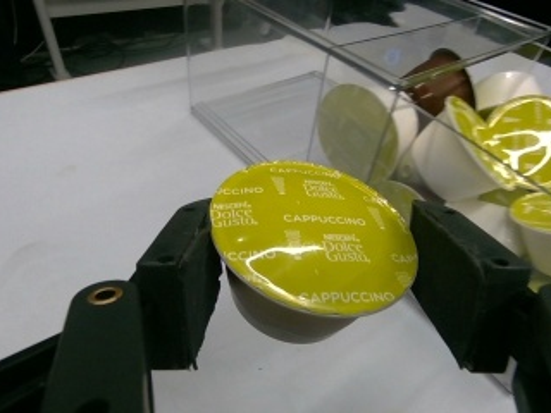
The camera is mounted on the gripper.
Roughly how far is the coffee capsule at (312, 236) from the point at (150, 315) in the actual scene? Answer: 40mm.
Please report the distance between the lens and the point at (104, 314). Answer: 62mm.
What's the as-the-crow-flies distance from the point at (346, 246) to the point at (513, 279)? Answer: 34mm.
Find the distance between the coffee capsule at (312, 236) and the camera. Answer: 90mm.
